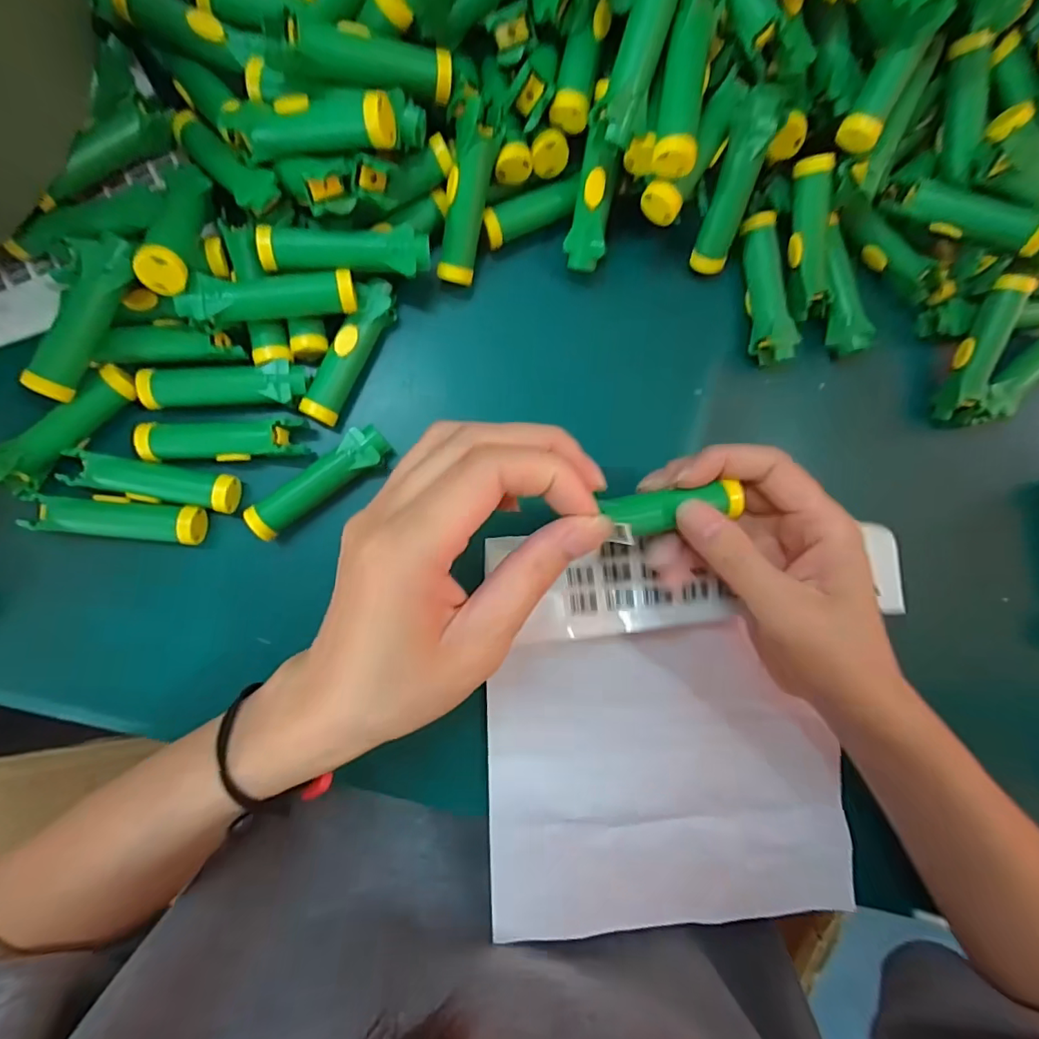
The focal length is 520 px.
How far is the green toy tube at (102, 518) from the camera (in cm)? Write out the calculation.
Edge pixels: (18, 521), (205, 537)
True size ≈ 9.7 cm
Size in pixels = √((205 − 18)² + (537 − 521)²) = 188 px
Distance from the camera = focal length × true size / size in pixels = 520 × 9.7 / 188 = 26.8 cm
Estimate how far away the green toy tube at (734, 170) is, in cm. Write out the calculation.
Edge pixels: (773, 84), (696, 272)
True size ≈ 10.5 cm
Size in pixels = √((773 − 696)² + (272 − 84)²) = 203 px
Distance from the camera = focal length × true size / size in pixels = 520 × 10.5 / 203 = 26.9 cm
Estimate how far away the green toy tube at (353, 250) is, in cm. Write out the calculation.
Edge pixels: (256, 249), (429, 253)
True size ≈ 8.7 cm
Size in pixels = √((429 − 256)² + (253 − 249)²) = 173 px
Distance from the camera = focal length × true size / size in pixels = 520 × 8.7 / 173 = 26.2 cm
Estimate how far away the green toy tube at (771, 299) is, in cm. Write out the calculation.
Edge pixels: (763, 211), (774, 364)
True size ≈ 8.8 cm
Size in pixels = √((774 − 763)² + (364 − 211)²) = 153 px
Distance from the camera = focal length × true size / size in pixels = 520 × 8.8 / 153 = 29.9 cm
